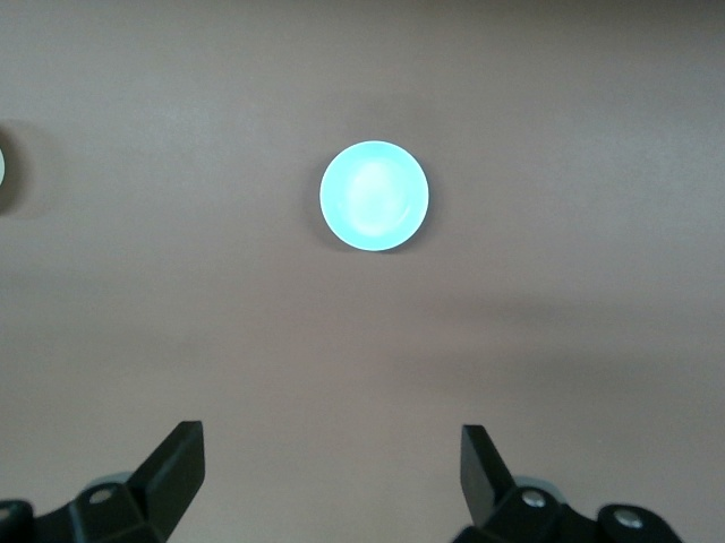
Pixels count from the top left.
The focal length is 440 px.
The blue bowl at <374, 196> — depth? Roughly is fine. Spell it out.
five hundred twenty-three millimetres

